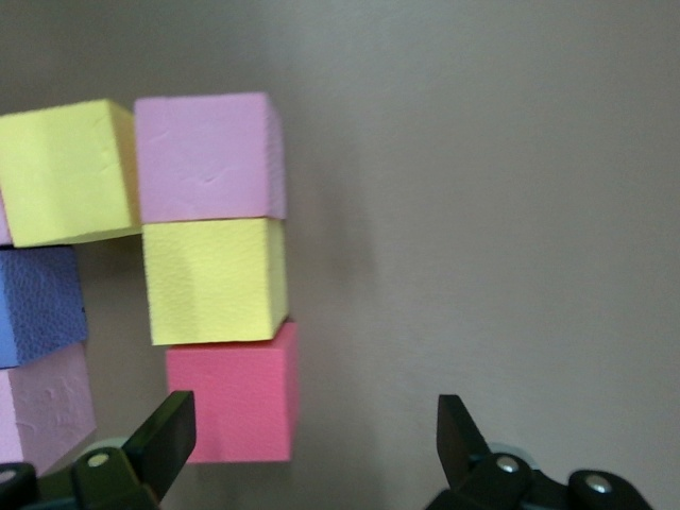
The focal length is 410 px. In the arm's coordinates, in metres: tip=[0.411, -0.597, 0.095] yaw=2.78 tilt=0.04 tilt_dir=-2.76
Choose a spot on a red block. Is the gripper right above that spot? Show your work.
Red block: at (234, 393)
Going straight down, the gripper lands at: (322, 348)
Offset right in the image ≈ -0.043 m
Offset up in the image ≈ -0.006 m
Image right, in the arm's axes = (cos(yaw), sin(yaw)) = (cos(2.78), sin(2.78)) = (-0.935, 0.354)
Image up, in the arm's axes = (-sin(yaw), cos(yaw)) = (-0.354, -0.935)
Move = offset right × image right + offset up × image up = -0.043 × (-0.935, 0.354) + (-0.006) × (-0.354, -0.935) = (0.042, -0.010) m
New position = tip + move = (0.411, -0.597) + (0.042, -0.010) = (0.453, -0.607) m
Distance to move = √(0.042² + (-0.010)²) = 0.043 m
Lined up (within 0.02 m)? 0.043 ≥ 0.02, so no
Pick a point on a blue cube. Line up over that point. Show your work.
Blue cube: at (37, 303)
Going straight down, the gripper lands at: (322, 348)
Offset right in the image ≈ -0.152 m
Offset up in the image ≈ 0.039 m
Image right, in the arm's axes = (cos(yaw), sin(yaw)) = (cos(2.78), sin(2.78)) = (-0.935, 0.354)
Image up, in the arm's axes = (-sin(yaw), cos(yaw)) = (-0.354, -0.935)
Move = offset right × image right + offset up × image up = -0.152 × (-0.935, 0.354) + 0.039 × (-0.354, -0.935) = (0.128, -0.090) m
New position = tip + move = (0.411, -0.597) + (0.128, -0.090) = (0.539, -0.687) m
Distance to move = √(0.128² + (-0.090)²) = 0.156 m
Lined up before the move (within 0.02 m)? 0.156 ≥ 0.02, so no
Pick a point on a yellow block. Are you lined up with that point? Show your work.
Yellow block: at (216, 283)
Going straight down, the gripper lands at: (322, 348)
Offset right in the image ≈ -0.049 m
Offset up in the image ≈ 0.050 m
Image right, in the arm's axes = (cos(yaw), sin(yaw)) = (cos(2.78), sin(2.78)) = (-0.935, 0.354)
Image up, in the arm's axes = (-sin(yaw), cos(yaw)) = (-0.354, -0.935)
Move = offset right × image right + offset up × image up = -0.049 × (-0.935, 0.354) + 0.050 × (-0.354, -0.935) = (0.028, -0.064) m
New position = tip + move = (0.411, -0.597) + (0.028, -0.064) = (0.439, -0.661) m
Distance to move = √(0.028² + (-0.064)²) = 0.070 m
Lined up (within 0.02 m)? 0.070 ≥ 0.02, so no
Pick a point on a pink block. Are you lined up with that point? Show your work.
Pink block: at (208, 156)
Going straight down, the gripper lands at: (322, 348)
Offset right in the image ≈ -0.050 m
Offset up in the image ≈ 0.110 m
Image right, in the arm's axes = (cos(yaw), sin(yaw)) = (cos(2.78), sin(2.78)) = (-0.935, 0.354)
Image up, in the arm's axes = (-sin(yaw), cos(yaw)) = (-0.354, -0.935)
Move = offset right × image right + offset up × image up = -0.050 × (-0.935, 0.354) + 0.110 × (-0.354, -0.935) = (0.008, -0.121) m
New position = tip + move = (0.411, -0.597) + (0.008, -0.121) = (0.419, -0.718) m
Distance to move = √(0.008² + (-0.121)²) = 0.121 m
Lined up (within 0.02 m)? 0.121 ≥ 0.02, so no
